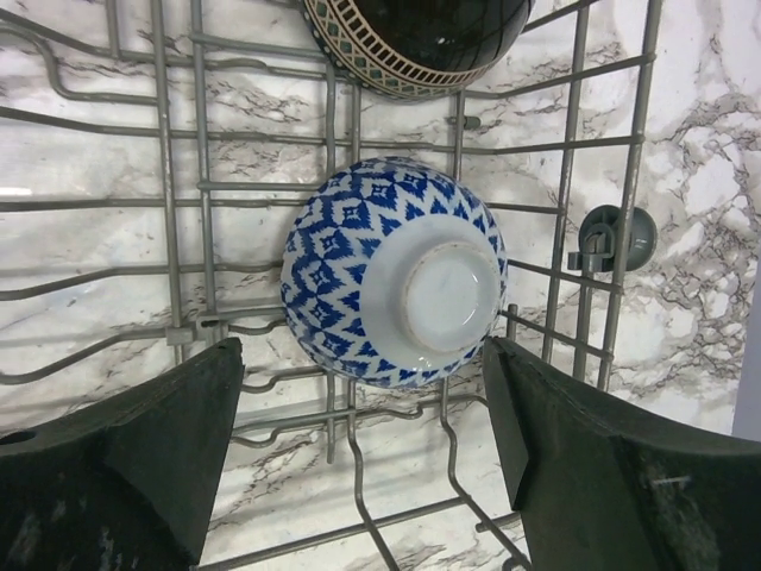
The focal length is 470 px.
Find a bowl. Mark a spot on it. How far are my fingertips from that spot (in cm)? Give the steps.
Where the fingertips would meet: pixel (365, 350), depth ≈ 14.9 cm
Bowl: pixel (395, 276), depth ≈ 18.7 cm
Forward = object depth − fingertip depth = 18.7 − 14.9 = 3.8 cm
Right of the fingertips ≈ 1.0 cm
Down from the fingertips ≈ -2.4 cm
Total distance = √(forward² + right² + down²) = √(3.8² + 1.0² + (-2.4)²) = 4.6 cm
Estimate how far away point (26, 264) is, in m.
0.186
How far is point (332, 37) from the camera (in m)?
0.191
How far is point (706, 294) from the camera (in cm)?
36.1
